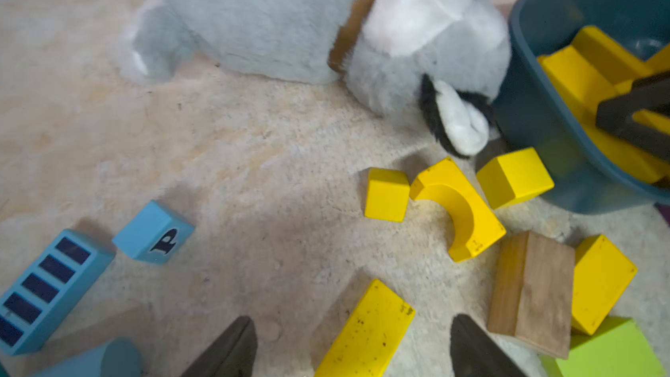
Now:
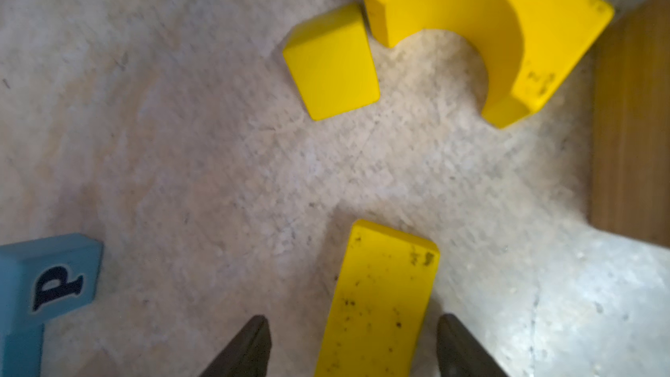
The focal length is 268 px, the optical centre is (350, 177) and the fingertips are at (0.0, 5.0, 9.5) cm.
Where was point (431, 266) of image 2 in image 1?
[410, 316]
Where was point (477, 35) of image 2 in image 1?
[454, 214]
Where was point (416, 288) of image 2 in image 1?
[399, 325]
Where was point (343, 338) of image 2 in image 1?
[350, 342]
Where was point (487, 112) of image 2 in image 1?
[451, 251]
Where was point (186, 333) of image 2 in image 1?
[227, 314]
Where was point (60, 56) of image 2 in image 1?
[227, 112]
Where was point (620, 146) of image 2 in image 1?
[503, 290]
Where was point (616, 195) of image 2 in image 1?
[499, 313]
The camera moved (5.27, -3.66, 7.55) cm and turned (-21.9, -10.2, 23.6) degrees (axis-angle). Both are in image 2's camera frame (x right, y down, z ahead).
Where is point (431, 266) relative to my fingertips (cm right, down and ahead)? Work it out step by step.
Same point in image 1: (410, 316)
Lens distortion: small
With the camera's turn undone = (410, 316) rotated by (21.9, 10.2, -23.6) degrees = (484, 167)
Parallax in y = 167 - 266 = -99 px
Pixels from centre = 167 - 177 = -10 px
Depth = (focal length × move down - pixels from centre × move ahead) / parallax = (268 × (-3.66) - (-10) × 7.55) / (-99) = (-980.88 - (-75.5)) / (-99) = -905.38 / (-99) = 9.1 cm
Right of the camera ≈ 2.8 cm
Down from the camera ≈ 2.8 cm
Offset = (right, down, depth) - fingertips = (2.8, 2.8, 9.1) - (0.0, 5.0, 9.5) = (2.8, -2.2, -0.4) cm
Between the fingers? no
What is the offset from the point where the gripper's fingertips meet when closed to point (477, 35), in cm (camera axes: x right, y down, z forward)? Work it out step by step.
Same point in image 1: (454, 214)
Lens distortion: small
With the camera's turn undone = (454, 214) rotated by (21.9, 10.2, -23.6) degrees = (505, 48)
Parallax in x = 505 - 477 = 28 px
Pixels from centre = 505 - 350 = 155 px
Depth = (focal length × move right - pixels from centre × move ahead) / parallax = (268 × 5.27 - 155 × 7.55) / 28 = (1412.36 - 1170.25) / 28 = 242.11 / 28 = 8.6 cm
Right of the camera ≈ 4.0 cm
Down from the camera ≈ -4.2 cm
Offset = (right, down, depth) - fingertips = (4.0, -4.2, 8.6) - (0.0, 5.0, 9.5) = (4.0, -9.2, -0.9) cm
Between the fingers? no
